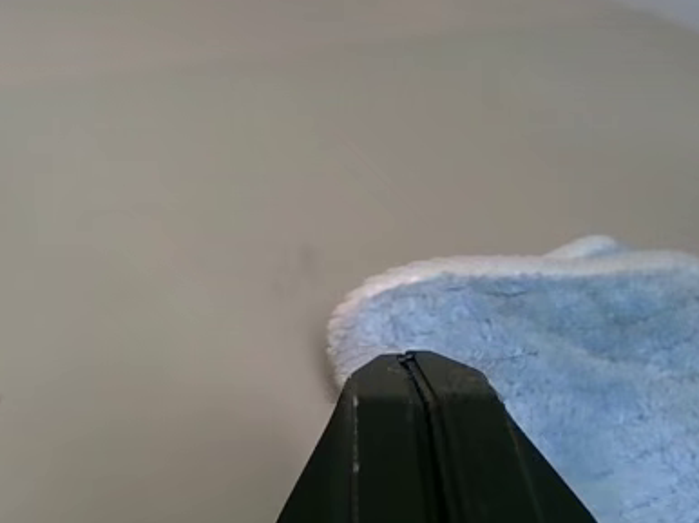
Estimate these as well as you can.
How long would a straight line from the surface at (674, 263) to the surface at (665, 319) be? -> ~0.8 inches.
How long would a straight line from the surface at (507, 286) to the surface at (616, 502) be? -> ~2.9 inches.
How long would a straight line from the surface at (632, 456) to the surface at (390, 299) be? -> ~3.2 inches.
Camera-to-surface at (674, 263) range? -> ~9.7 inches.
What is the distance between the camera and the surface at (430, 469)? -> ~2.6 inches.
Less than 20 inches between the lens and the surface at (632, 456)? (Y/N) -> Y.
Between the surface at (616, 502) and the surface at (507, 286), which is at greater depth? -> The surface at (507, 286).
Give me the range from the camera to the surface at (390, 299). -> ~8.5 inches.
